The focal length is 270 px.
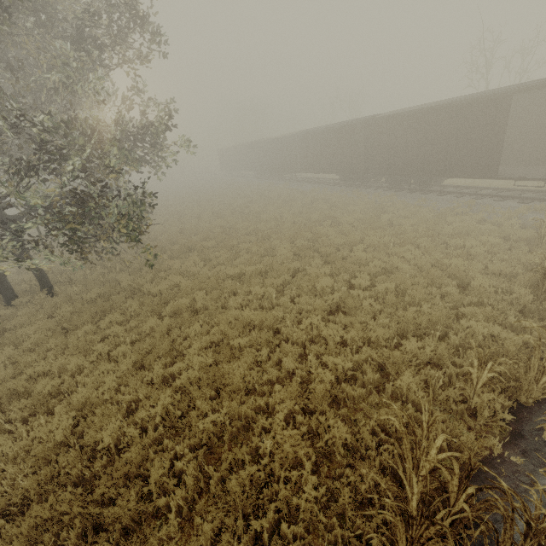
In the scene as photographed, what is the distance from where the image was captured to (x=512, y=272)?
847 cm

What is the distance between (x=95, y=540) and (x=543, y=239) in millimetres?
13938

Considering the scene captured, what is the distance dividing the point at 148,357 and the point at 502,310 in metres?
9.24

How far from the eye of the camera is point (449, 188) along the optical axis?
1773 centimetres

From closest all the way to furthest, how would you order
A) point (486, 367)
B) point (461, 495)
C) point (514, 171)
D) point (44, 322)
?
1. point (461, 495)
2. point (486, 367)
3. point (44, 322)
4. point (514, 171)

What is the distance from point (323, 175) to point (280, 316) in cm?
2760

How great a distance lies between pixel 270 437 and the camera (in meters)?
4.63

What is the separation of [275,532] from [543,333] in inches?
263

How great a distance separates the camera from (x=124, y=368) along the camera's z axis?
658 centimetres

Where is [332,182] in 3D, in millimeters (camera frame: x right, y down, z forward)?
(5531, -8476, 25469)

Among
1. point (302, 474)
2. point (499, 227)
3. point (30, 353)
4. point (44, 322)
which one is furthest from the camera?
point (499, 227)

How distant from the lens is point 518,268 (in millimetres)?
8336

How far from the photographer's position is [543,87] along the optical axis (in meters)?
10.7

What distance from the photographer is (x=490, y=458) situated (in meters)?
4.27

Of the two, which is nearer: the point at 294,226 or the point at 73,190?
the point at 73,190

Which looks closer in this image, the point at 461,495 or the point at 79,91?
the point at 461,495

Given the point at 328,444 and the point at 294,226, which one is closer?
the point at 328,444

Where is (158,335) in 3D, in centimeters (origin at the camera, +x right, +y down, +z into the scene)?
(-311, 170, 740)

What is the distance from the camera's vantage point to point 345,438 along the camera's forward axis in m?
4.71

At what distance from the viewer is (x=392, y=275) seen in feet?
30.1

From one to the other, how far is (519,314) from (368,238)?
6128 mm

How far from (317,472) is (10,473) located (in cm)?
527
